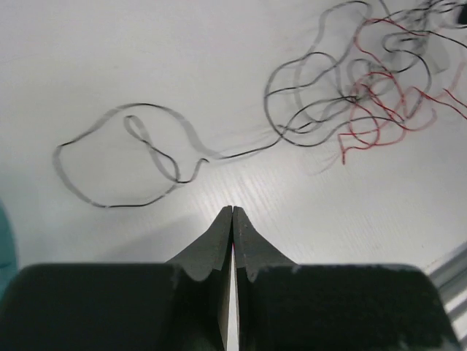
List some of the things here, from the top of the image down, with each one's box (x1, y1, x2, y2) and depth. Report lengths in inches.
black wire: [53, 0, 467, 208]; 11.1 in
red wire: [338, 18, 467, 165]; 11.9 in

